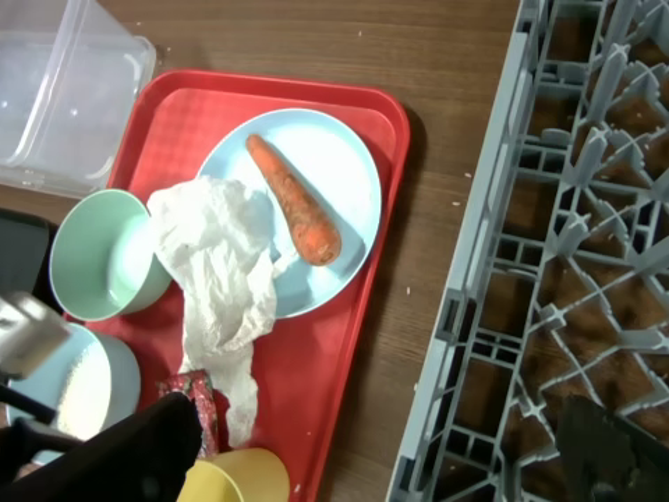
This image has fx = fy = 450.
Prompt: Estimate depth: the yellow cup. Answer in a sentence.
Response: It's about 299 millimeters away.

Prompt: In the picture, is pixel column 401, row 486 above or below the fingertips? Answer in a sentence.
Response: In the picture, pixel column 401, row 486 is below the fingertips.

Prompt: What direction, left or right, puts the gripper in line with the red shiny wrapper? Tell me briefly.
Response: Left.

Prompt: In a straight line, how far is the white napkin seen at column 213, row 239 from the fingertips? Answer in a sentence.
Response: I'd put it at 297 millimeters.

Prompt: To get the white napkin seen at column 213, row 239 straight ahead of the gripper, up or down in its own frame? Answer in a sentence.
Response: It's down in the gripper's frame.

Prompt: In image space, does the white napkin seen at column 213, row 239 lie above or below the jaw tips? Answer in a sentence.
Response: The white napkin seen at column 213, row 239 appears above the jaw tips in the photo.

